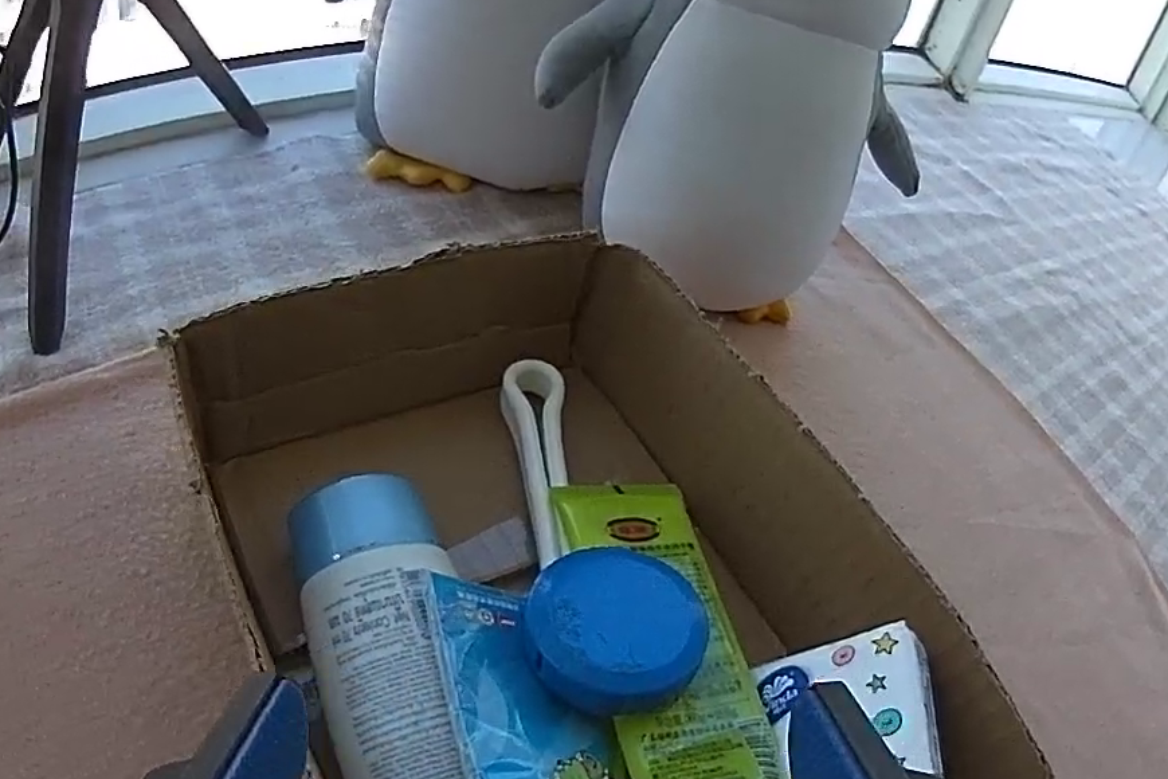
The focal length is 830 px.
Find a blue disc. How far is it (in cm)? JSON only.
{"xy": [614, 629], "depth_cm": 21.2}
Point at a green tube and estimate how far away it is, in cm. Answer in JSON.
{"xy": [704, 763], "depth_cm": 19.9}
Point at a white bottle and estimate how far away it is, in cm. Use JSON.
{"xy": [360, 532], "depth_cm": 22.6}
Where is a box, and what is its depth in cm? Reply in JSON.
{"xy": [309, 387], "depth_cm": 27.3}
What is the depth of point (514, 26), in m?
0.342
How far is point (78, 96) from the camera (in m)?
0.268
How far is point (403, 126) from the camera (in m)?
0.392
